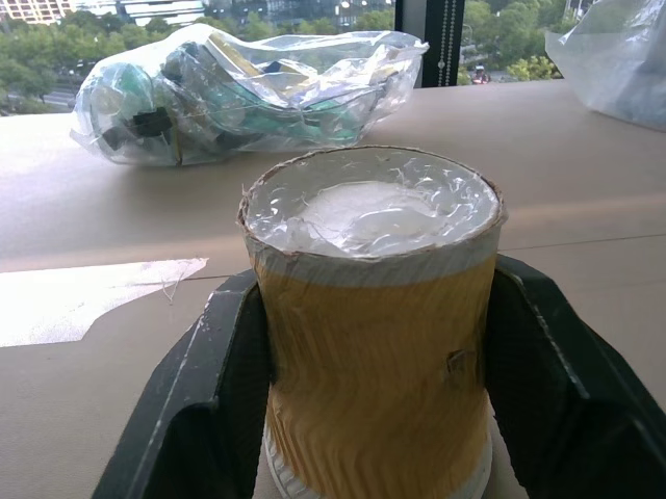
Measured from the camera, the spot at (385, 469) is 81 millimetres away.
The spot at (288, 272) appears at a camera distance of 72 millimetres.
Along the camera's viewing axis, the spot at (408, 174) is 102 millimetres out.
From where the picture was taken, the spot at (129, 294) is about 204 millimetres away.
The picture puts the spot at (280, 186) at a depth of 99 millimetres.
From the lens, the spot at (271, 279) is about 77 millimetres away.
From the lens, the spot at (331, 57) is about 397 millimetres away.
